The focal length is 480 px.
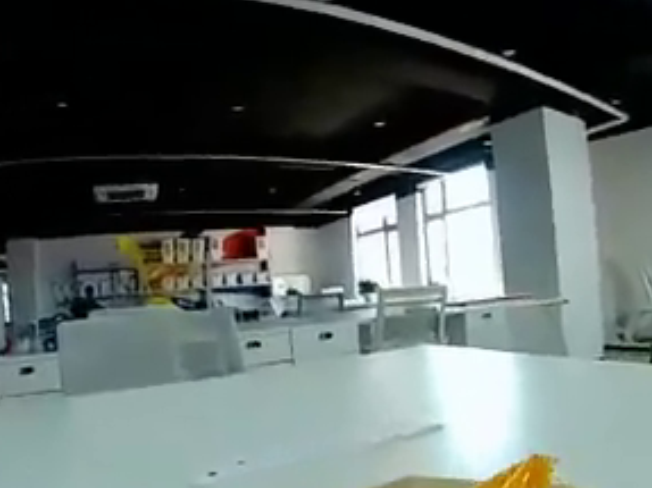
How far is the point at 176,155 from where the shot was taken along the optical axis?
518.9cm

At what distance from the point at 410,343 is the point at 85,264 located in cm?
562.3

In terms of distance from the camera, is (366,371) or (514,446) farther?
(366,371)

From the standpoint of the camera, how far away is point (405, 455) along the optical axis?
0.425 metres

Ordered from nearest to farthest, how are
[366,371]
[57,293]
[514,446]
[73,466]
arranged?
[514,446] < [73,466] < [366,371] < [57,293]

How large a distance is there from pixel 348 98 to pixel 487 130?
157.4cm

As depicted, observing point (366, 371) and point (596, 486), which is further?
point (366, 371)

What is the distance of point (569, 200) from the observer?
3.837 meters

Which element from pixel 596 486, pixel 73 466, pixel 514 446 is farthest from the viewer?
pixel 73 466

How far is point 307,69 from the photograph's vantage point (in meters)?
3.637

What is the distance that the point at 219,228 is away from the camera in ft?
23.922

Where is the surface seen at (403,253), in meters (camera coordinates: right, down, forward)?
(0.940, 0.110, 5.799)

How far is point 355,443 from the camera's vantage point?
483 mm

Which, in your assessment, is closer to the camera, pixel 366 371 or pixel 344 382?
pixel 344 382

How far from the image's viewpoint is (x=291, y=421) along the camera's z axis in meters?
0.598

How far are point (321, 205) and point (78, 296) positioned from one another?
3.817 meters

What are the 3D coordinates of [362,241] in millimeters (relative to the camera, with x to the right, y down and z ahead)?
(471, -29, 6230)

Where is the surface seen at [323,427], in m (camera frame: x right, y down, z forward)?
(-0.009, 0.223, 0.560)

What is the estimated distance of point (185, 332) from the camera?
106.5 centimetres

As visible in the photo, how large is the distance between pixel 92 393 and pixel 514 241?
3.915 metres

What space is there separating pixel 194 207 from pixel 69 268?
6.965ft

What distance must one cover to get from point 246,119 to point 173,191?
101.21 inches

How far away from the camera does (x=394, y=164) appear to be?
5.737 m
